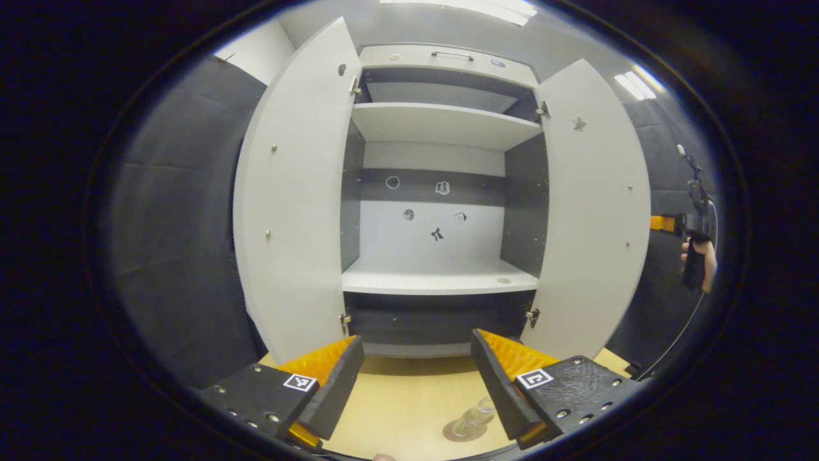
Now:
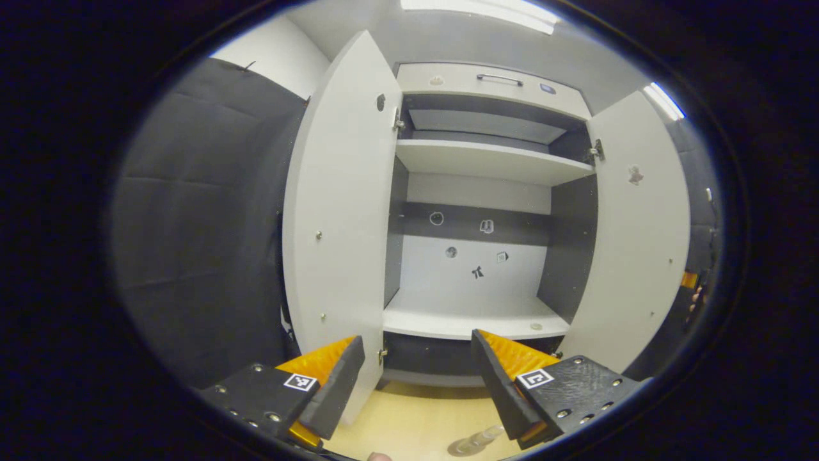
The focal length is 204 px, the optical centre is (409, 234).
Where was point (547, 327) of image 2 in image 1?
[515, 281]
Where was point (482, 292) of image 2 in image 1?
[443, 252]
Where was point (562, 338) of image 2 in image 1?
[533, 293]
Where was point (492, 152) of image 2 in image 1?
[442, 112]
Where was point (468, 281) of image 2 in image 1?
[427, 243]
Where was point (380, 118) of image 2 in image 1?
[339, 84]
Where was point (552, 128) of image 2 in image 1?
[503, 97]
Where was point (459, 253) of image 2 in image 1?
[417, 216]
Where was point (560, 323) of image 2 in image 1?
[528, 277]
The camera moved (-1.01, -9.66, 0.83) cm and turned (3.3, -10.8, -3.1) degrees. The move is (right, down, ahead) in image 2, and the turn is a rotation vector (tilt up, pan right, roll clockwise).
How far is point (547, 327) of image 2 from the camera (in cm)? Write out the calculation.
In image 1: (515, 281)
Lens distortion: too large to triangulate
Depth ~ 39.0 cm
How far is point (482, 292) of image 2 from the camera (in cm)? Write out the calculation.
In image 1: (443, 252)
Lens distortion: too large to triangulate
Depth ~ 65.4 cm
